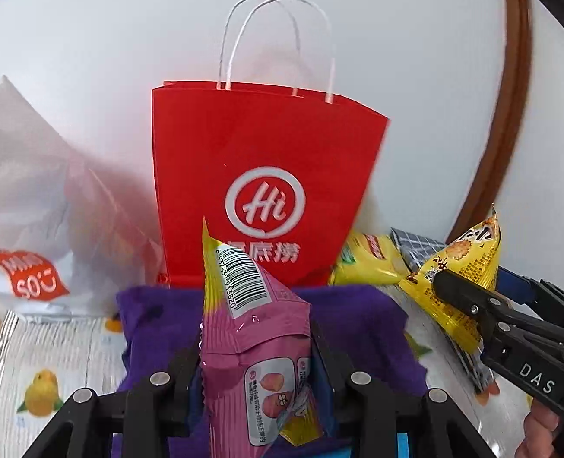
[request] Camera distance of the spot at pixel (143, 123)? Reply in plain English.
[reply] Looks like 29.9 cm.
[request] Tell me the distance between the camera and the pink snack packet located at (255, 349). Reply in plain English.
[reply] Approximately 8.2 cm.
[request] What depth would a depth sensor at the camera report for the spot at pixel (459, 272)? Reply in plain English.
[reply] I'd estimate 13.6 cm.
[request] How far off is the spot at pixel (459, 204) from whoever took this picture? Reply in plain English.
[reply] Roughly 57.9 cm.
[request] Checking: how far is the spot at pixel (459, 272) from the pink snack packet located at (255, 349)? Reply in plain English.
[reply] Approximately 13.2 cm.
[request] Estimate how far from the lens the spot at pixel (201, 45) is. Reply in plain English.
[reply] 26.8 cm, roughly.
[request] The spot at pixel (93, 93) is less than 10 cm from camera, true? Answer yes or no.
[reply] no
